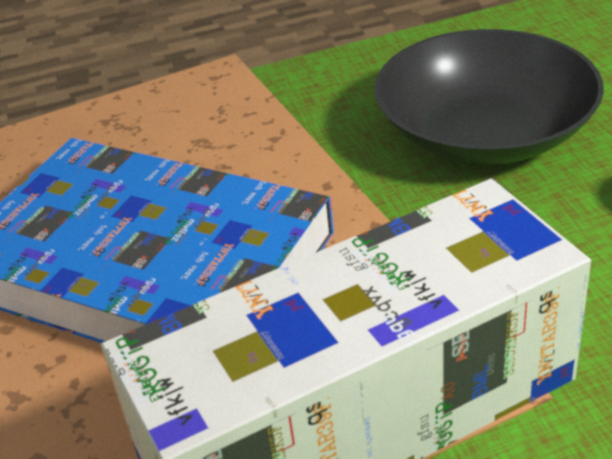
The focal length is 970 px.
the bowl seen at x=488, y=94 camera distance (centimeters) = 62.0
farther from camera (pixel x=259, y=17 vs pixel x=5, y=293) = pixel x=259, y=17
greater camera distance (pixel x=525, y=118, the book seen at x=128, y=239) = pixel x=525, y=118
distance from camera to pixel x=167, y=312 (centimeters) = 45.7
